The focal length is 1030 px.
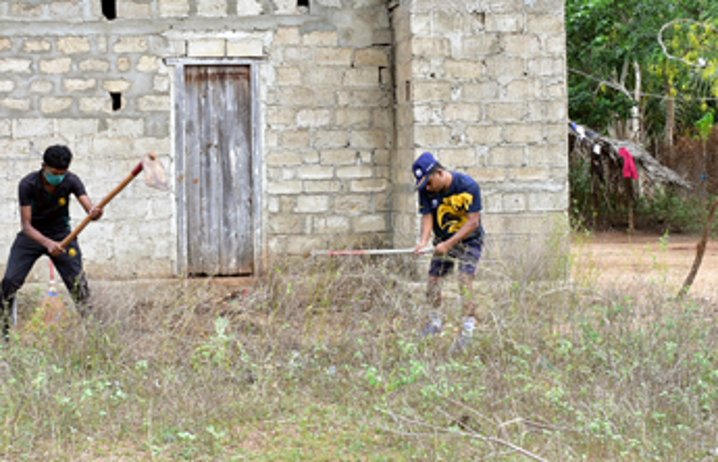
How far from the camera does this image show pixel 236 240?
9.79 metres

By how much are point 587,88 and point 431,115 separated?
11.6 m

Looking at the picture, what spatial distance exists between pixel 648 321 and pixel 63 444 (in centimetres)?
382

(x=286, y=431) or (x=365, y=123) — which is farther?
(x=365, y=123)

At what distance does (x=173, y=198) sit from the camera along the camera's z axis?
31.6ft

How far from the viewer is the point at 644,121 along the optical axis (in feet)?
73.9

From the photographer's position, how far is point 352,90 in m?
9.75

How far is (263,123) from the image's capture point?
31.7ft

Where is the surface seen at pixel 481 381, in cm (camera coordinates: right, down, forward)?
(71, 87, 604)

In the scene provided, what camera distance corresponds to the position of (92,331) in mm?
6905

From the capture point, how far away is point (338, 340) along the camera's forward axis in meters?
7.10

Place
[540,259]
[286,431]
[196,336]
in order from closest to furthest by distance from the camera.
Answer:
1. [286,431]
2. [196,336]
3. [540,259]

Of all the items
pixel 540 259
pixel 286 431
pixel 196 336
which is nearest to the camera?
pixel 286 431

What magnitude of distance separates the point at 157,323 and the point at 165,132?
8.92ft

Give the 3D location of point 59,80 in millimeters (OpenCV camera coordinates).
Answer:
(-2789, -1402, 9408)

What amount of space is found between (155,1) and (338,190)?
248cm

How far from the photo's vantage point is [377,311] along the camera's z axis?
7.58m

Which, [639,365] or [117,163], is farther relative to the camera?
[117,163]

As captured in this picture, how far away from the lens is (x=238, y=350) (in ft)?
22.8

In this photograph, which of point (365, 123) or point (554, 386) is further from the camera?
point (365, 123)

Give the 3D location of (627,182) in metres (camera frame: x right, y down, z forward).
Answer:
(4.61, -0.85, 17.84)

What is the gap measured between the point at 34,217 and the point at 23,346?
124 cm

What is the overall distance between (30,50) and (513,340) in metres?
5.39
